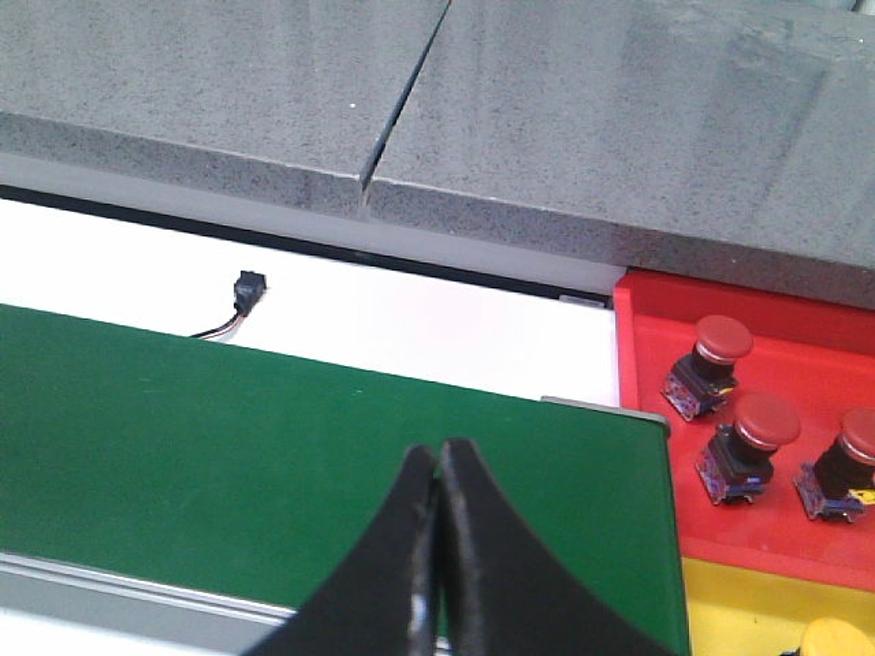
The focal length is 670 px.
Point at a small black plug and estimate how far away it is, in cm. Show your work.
Position in the image: (250, 286)
Endpoints: (237, 309), (257, 273)
Apparent size = √((257 − 237)² + (309 − 273)²) = 41 px
Real size ≈ 3.5 cm
Depth = focal length × real size / apparent size = 670 × 3.5 / 41 = 57.2 cm
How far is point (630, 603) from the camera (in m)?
0.33
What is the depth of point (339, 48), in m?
0.69
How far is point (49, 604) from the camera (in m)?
0.35
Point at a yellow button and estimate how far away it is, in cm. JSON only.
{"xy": [827, 636], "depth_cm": 31.6}
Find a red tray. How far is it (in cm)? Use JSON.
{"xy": [812, 356], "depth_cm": 55.8}
